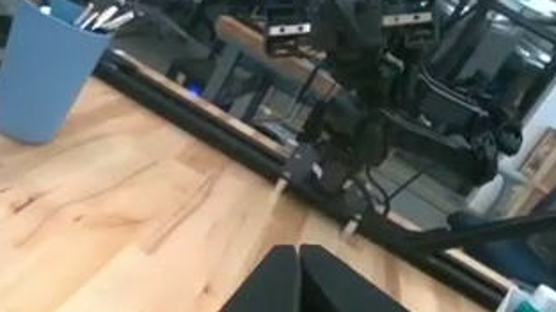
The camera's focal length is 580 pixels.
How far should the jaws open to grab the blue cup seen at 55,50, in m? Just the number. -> 0.069
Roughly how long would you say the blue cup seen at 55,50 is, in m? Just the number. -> 0.138
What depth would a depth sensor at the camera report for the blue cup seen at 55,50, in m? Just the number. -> 0.482
